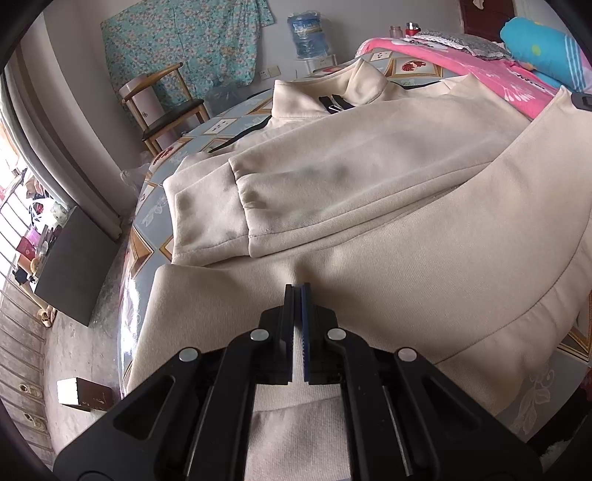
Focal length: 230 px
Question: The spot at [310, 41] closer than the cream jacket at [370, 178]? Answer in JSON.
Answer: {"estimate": false}

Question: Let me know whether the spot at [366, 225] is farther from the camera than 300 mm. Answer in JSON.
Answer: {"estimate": false}

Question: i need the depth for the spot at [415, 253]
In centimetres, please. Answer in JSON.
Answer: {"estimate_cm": 12.2}

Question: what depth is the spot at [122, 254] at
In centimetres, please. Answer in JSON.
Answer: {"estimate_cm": 103.9}

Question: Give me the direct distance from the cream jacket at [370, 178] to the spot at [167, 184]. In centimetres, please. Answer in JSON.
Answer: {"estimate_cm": 23.9}

